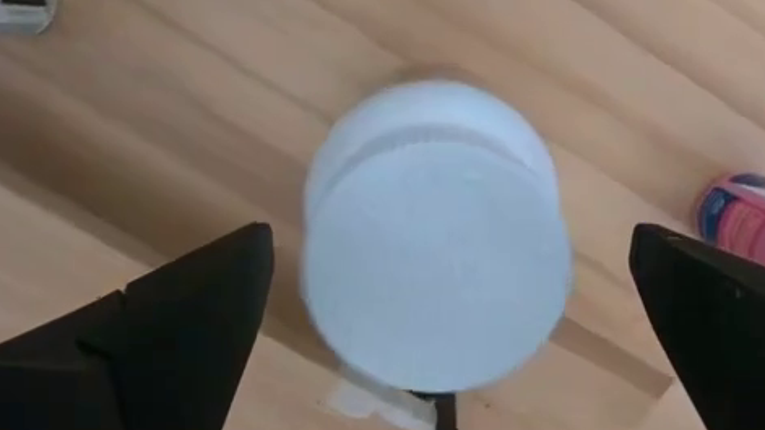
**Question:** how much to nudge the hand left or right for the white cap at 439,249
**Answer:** Left by 0.005 meters

